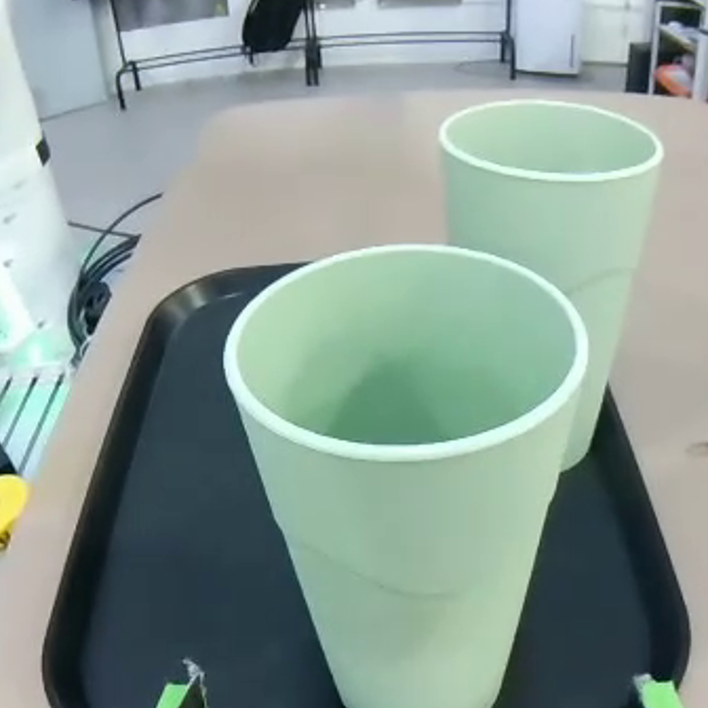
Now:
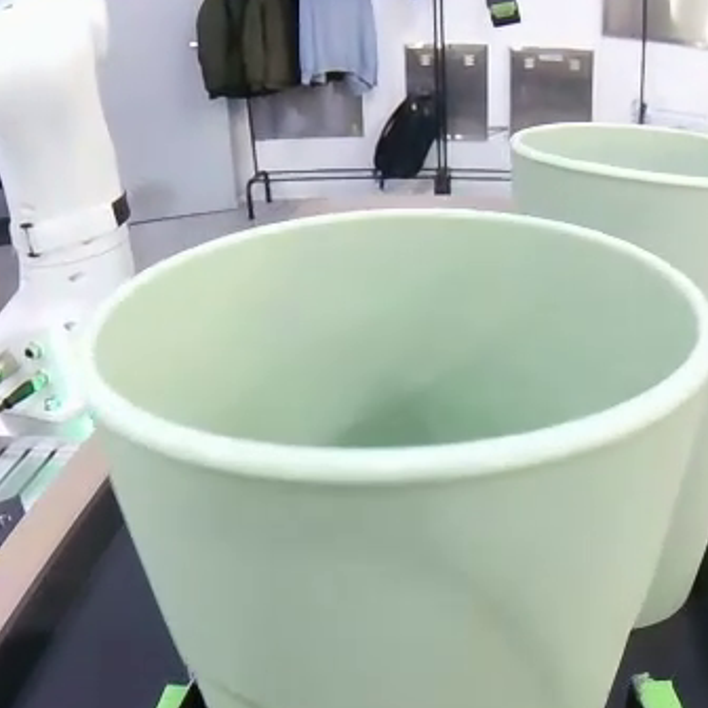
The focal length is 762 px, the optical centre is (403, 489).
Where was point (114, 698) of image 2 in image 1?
[176, 582]
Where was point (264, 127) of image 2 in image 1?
[128, 18]
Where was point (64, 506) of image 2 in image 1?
[80, 436]
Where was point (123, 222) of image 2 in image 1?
[46, 161]
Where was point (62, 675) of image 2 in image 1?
[127, 572]
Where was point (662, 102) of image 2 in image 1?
out of view
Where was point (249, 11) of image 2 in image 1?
out of view
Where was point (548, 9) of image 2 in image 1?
out of view
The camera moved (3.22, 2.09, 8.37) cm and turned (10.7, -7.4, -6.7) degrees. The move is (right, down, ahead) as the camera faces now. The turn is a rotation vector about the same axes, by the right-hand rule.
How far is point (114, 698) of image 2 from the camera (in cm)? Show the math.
Same point in image 1: (176, 582)
Lens distortion: too large to triangulate
Estimated depth ~ 24.1 cm
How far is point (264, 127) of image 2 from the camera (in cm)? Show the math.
Same point in image 1: (128, 18)
Lens distortion: too large to triangulate
Estimated depth ~ 371.1 cm
